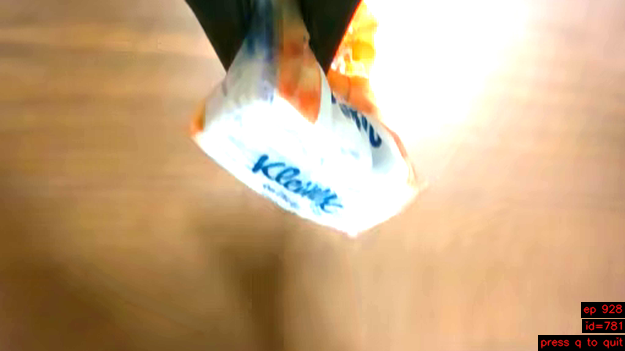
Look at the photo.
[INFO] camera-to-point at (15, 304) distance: 19.7 centimetres
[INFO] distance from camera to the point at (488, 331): 20.2 centimetres
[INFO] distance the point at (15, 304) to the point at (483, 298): 24.5 centimetres
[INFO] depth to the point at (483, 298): 20.5 centimetres
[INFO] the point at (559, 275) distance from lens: 20.8 centimetres
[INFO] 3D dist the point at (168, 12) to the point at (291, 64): 19.3 centimetres
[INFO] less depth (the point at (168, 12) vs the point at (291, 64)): The point at (291, 64)
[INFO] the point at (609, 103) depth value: 22.4 centimetres
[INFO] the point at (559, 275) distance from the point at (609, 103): 9.8 centimetres
